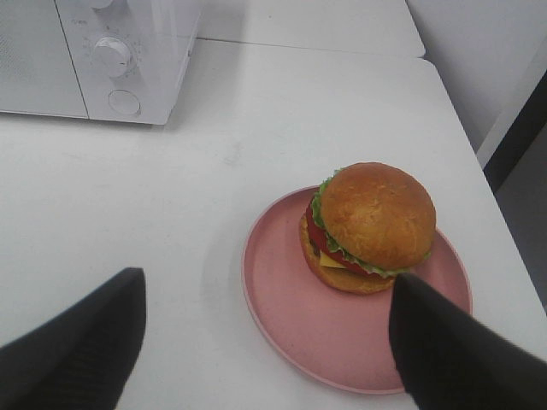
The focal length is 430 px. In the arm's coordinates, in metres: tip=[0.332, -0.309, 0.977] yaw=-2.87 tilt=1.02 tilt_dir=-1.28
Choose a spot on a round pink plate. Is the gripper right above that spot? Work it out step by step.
Round pink plate: pixel (291, 316)
Where the gripper would land: below the picture
Offset right in the picture ≈ 0.015 m
Offset up in the picture ≈ 0.085 m
Picture right, in the arm's axes = (cos(yaw), sin(yaw)) = (cos(-2.87), sin(-2.87)) = (-0.963, -0.268)
Picture up, in the arm's axes = (-sin(yaw), cos(yaw)) = (0.268, -0.963)
Move = offset right × picture right + offset up × picture up = 0.015 × (-0.963, -0.268) + 0.085 × (0.268, -0.963) = (0.008, -0.086) m
Target = tip + move = (0.332, -0.309) + (0.008, -0.086) = (0.340, -0.395) m
Length of the move = √(0.008² + (-0.086)²) = 0.086 m
Lined up (within 0.02 m)? 0.086 ≥ 0.02, so no
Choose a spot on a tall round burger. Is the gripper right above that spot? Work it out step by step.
Tall round burger: pixel (369, 227)
Where the gripper would land: below the picture
Offset right in the picture ≈ 0.074 m
Offset up in the picture ≈ 0.128 m
Picture right, in the arm's axes = (cos(yaw), sin(yaw)) = (cos(-2.87), sin(-2.87)) = (-0.963, -0.268)
Picture up, in the arm's axes = (-sin(yaw), cos(yaw)) = (0.268, -0.963)
Move = offset right × picture right + offset up × picture up = 0.074 × (-0.963, -0.268) + 0.128 × (0.268, -0.963) = (-0.037, -0.143) m
Target = tip + move = (0.332, -0.309) + (-0.037, -0.143) = (0.295, -0.452) m
Length of the move = √((-0.037)² + (-0.143)²) = 0.148 m
Lined up (within 0.02 m)? 0.148 ≥ 0.02, so no
